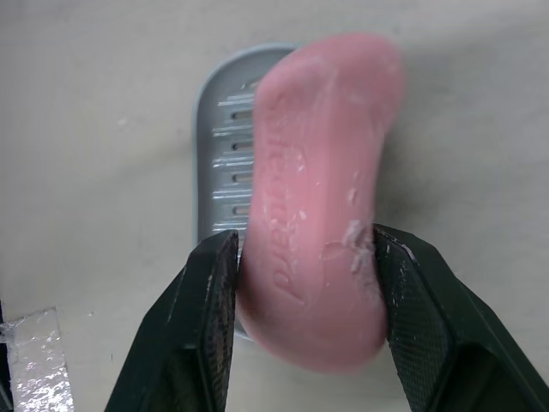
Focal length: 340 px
> Whats the length of the bare pink soap bar
Roughly is fine.
about 3 inches
> In this image, is the bare pink soap bar narrower than 0.7 inches?
no
> I'd like the distance from the camera to the bare pink soap bar. Roughly is fine.
about 3 inches
